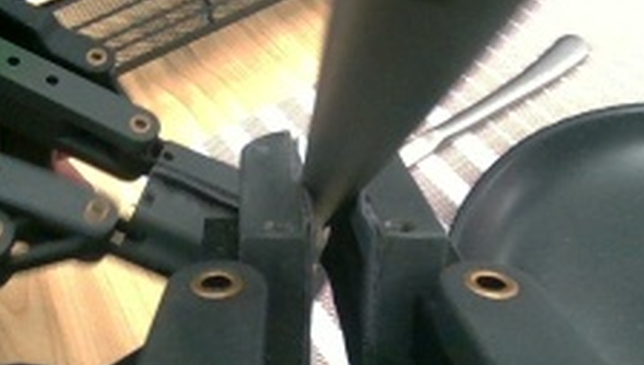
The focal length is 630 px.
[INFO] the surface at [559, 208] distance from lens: 11.0 inches
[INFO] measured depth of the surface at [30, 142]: 6.6 inches
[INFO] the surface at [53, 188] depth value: 5.4 inches
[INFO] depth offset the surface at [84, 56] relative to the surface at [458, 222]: -3.8 inches
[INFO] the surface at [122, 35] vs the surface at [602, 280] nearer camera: The surface at [602, 280]
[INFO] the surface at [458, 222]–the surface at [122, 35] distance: 9.1 inches
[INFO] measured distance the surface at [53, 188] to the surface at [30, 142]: 1.6 inches
